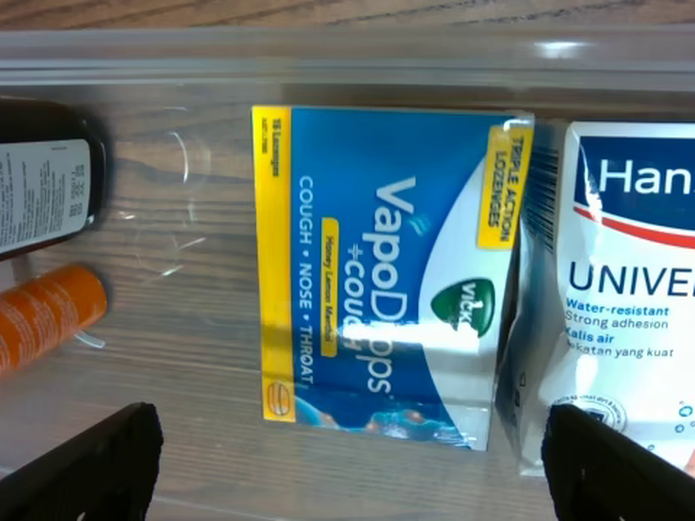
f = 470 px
Give a pixel on a white Hansaplast box, and its distance along the optical axis in mm. (684, 290), 121 mm
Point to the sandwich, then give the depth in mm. Not in view.
